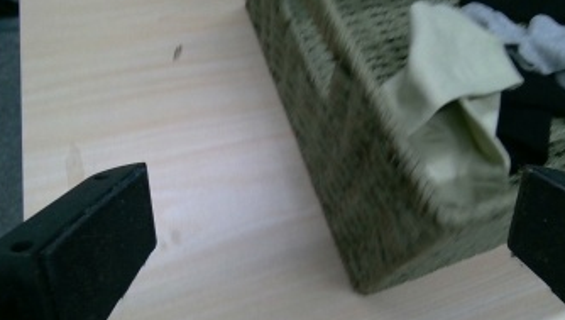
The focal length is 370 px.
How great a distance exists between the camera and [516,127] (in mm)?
255

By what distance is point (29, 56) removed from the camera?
0.292 m

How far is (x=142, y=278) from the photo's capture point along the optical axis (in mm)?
218

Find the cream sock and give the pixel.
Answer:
(455, 100)

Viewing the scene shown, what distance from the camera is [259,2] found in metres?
0.276

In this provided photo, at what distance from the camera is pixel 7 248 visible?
5.9 centimetres

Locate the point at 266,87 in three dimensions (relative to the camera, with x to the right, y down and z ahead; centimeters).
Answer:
(-1.2, -5.6, 28.9)

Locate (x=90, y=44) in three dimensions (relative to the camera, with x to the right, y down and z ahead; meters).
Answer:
(-0.150, -0.090, 0.301)

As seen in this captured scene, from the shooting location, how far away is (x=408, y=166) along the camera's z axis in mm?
124

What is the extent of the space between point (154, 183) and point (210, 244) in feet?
0.187

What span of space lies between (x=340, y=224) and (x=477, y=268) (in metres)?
0.099

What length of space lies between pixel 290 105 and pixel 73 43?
182mm

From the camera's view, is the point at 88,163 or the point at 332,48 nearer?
the point at 332,48

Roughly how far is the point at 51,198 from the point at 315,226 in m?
0.167

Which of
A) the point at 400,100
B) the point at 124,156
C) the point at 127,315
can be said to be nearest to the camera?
the point at 127,315

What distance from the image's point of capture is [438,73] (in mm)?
219

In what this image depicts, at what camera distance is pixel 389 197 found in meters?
0.144

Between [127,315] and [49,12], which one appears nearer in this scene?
[127,315]
